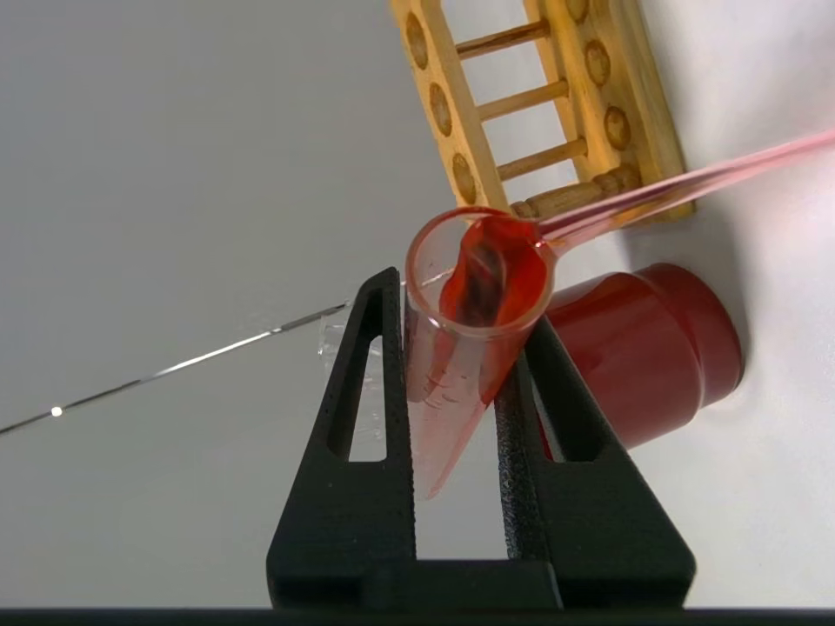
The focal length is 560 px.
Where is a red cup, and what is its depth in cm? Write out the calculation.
Pixel: (641, 322)
Edges: (614, 274), (693, 414)
Size in the image = √((693 - 614)² + (414 - 274)²) = 161 px
Real size ≈ 6.9 cm
Depth = focal length · real size / size in the image = 560 · 6.9 / 161 = 24.0 cm
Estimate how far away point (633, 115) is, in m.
0.233
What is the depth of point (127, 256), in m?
0.409
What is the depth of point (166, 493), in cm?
42.6
